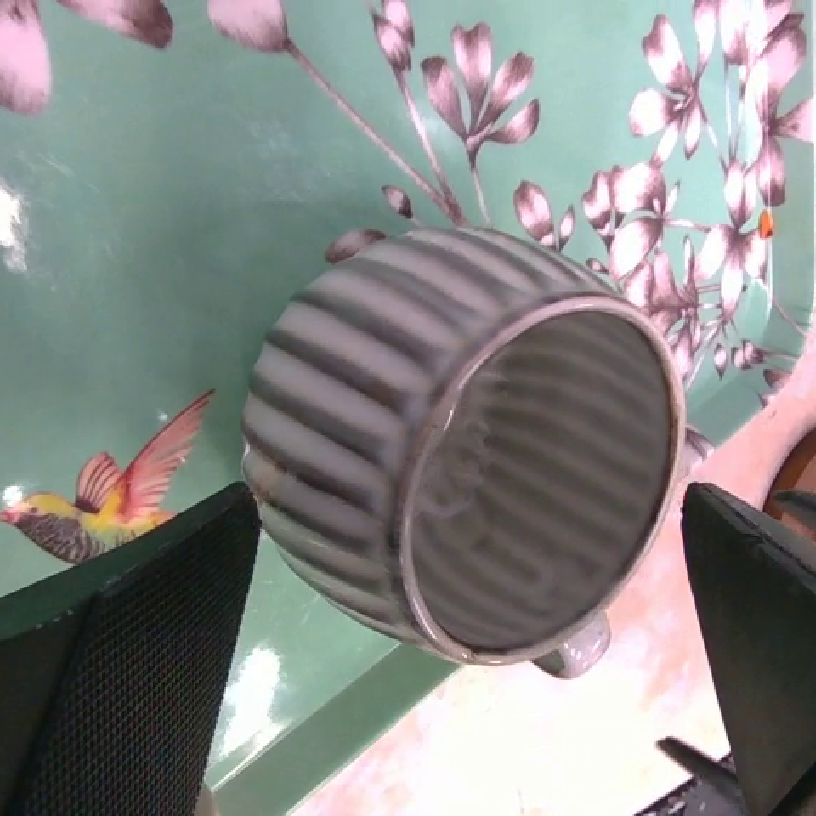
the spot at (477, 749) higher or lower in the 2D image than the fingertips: lower
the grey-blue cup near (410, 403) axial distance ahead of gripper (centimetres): 0.6
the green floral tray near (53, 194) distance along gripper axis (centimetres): 5.0
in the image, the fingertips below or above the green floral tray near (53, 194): below
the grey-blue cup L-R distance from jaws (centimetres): left 1.1
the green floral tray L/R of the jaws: left
